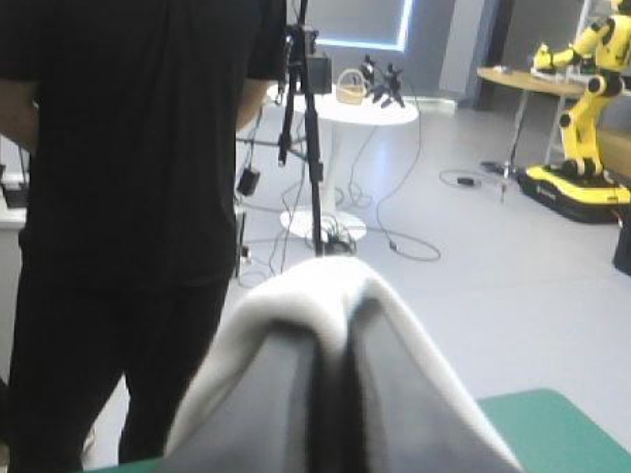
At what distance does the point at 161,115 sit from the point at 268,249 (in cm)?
214.5

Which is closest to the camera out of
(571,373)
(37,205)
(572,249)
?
(37,205)

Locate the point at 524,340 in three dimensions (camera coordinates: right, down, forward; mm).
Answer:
(865, 429, 2945)

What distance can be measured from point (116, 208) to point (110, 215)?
1.7 centimetres

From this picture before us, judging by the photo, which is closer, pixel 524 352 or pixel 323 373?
pixel 323 373

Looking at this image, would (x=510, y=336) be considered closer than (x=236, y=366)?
No

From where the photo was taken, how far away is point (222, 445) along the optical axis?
0.252 feet

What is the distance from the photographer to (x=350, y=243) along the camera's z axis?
10.833 ft

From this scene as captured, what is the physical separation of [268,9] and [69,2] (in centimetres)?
32.6

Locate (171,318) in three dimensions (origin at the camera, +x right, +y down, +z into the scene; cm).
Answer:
(-26.9, 15.1, 133.8)

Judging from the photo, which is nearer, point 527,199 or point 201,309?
point 201,309

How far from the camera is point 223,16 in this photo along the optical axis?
1077mm

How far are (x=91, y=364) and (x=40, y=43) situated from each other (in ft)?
1.990

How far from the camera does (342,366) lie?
0.346ft

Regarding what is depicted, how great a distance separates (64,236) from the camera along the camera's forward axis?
1194 millimetres

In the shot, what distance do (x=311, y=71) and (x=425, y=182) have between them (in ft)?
8.157

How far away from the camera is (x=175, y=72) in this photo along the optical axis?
107.6 cm

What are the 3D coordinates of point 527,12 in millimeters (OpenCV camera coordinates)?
(1791, -1898, 5729)

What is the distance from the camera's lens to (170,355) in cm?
139.1

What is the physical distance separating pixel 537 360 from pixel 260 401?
2952mm

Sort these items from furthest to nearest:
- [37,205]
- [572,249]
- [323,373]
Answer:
1. [572,249]
2. [37,205]
3. [323,373]

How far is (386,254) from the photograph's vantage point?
11.293 ft

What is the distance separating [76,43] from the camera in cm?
102.4
